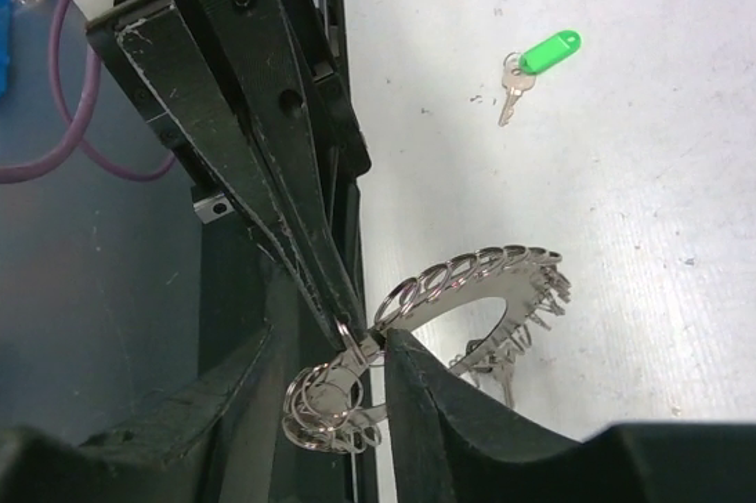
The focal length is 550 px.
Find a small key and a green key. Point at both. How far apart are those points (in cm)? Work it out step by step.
Small key: pixel (517, 80), depth ≈ 42.7 cm
Green key: pixel (563, 44), depth ≈ 41.5 cm
Gap across the image ≈ 4.0 cm
Depth gap = 42.7 - 41.5 = 1.2 cm
Total distance = √(gap across the image² + depth gap²) = √(4.0² + 1.2²) = 4.2 cm
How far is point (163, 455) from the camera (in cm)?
6.5
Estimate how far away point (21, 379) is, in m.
0.560
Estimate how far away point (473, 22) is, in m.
0.461
